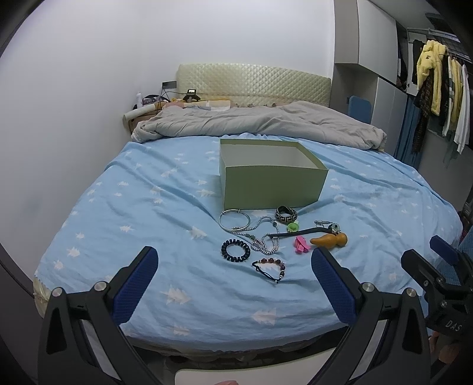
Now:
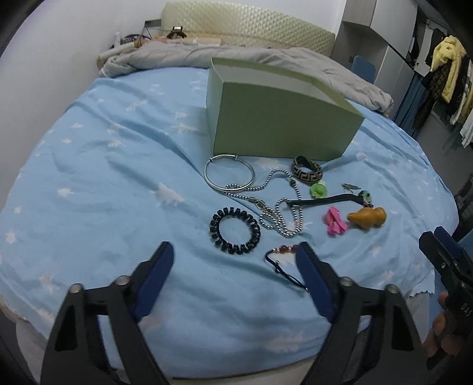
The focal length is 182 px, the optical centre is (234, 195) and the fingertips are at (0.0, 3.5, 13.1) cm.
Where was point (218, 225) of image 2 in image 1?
[226, 248]
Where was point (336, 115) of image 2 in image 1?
[309, 174]
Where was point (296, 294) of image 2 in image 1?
[270, 285]
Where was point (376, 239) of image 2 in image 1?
[336, 255]
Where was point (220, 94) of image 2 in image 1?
[225, 175]
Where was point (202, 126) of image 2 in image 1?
[217, 190]
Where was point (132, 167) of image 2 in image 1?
[173, 216]
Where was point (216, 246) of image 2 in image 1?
[224, 258]
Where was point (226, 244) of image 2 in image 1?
[230, 256]
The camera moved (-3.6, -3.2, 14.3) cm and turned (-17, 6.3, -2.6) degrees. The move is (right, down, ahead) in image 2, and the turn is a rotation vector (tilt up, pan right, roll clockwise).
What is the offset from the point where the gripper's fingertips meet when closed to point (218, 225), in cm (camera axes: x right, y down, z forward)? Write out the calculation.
Same point in image 1: (226, 248)
Lens distortion: too large to triangulate
Depth ≈ 18.0 cm
Right of the camera = (x - centre x) * depth / focal length = (218 - 234) * 18.0 / 182 = -1.6 cm
Down from the camera = (y - centre y) * depth / focal length = (225 - 195) * 18.0 / 182 = 3.0 cm
From the fingertips = (right, down, depth) - fingertips = (-1.6, 3.0, 18.0) - (0.0, 3.5, 13.1) = (-1.6, -0.5, 4.9) cm
Is that point where the fingertips would close? no
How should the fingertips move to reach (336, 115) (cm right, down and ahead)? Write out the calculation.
Same point in image 1: (309, 174)
Lens distortion: too large to triangulate
Depth ≈ 21.9 cm
Right of the camera ≈ 15.2 cm
Down from the camera ≈ -11.8 cm
From the fingertips = (right, down, depth) - fingertips = (15.2, -11.8, 21.9) - (0.0, 3.5, 13.1) = (15.2, -15.3, 8.8) cm
Is that point where the fingertips would close? no
